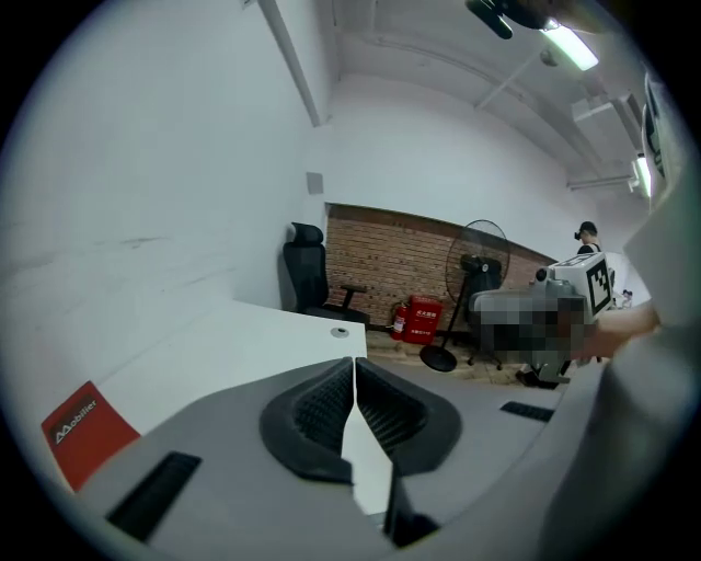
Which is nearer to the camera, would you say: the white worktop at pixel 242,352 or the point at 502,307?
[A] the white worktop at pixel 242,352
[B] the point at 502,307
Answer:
B
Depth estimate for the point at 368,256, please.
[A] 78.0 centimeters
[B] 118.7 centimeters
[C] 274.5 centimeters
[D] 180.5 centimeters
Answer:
D
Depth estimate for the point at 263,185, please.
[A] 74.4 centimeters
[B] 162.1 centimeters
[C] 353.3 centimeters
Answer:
A
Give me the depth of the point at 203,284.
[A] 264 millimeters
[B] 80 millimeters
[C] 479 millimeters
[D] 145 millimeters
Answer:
C
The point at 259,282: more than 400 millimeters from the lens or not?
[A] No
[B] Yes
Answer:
B
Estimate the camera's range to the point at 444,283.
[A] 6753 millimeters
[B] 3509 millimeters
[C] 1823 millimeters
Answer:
C
